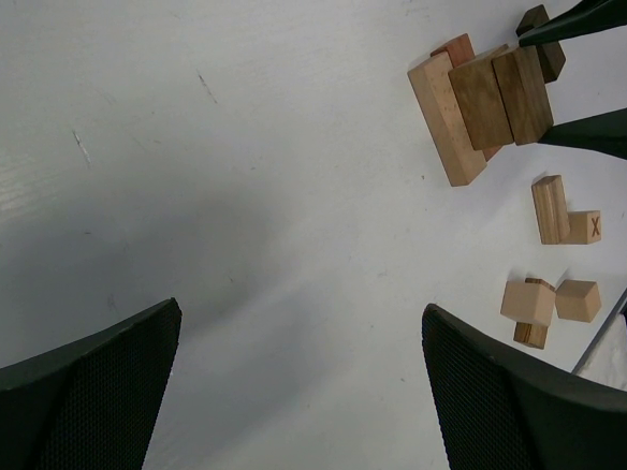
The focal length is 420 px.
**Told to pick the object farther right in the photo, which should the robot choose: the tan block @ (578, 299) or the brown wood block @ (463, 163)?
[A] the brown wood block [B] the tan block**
B

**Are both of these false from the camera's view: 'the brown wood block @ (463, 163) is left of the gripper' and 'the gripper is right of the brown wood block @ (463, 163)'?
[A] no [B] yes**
B

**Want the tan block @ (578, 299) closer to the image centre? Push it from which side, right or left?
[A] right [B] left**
A

